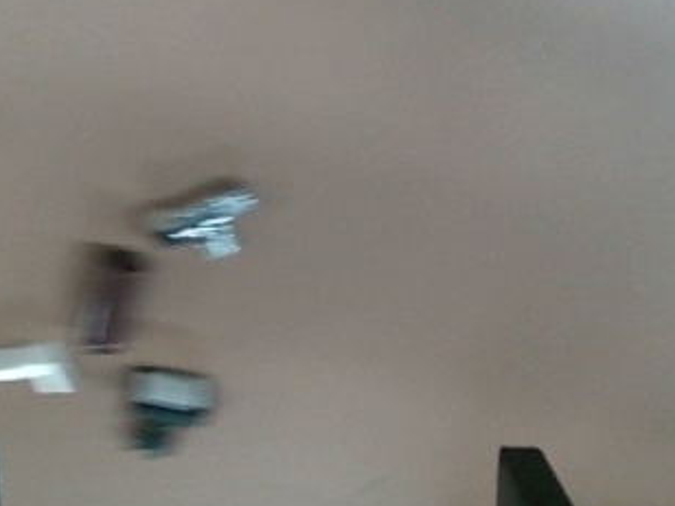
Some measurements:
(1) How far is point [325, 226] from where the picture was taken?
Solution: 0.530m.
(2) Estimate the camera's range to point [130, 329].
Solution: 0.539m.
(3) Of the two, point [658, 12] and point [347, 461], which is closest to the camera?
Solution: Point [658, 12].
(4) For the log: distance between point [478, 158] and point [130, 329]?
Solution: 0.243m.
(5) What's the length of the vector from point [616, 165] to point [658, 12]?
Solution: 0.100m.
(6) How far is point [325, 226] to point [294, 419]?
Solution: 0.152m.
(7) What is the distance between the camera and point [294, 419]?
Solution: 0.603m.
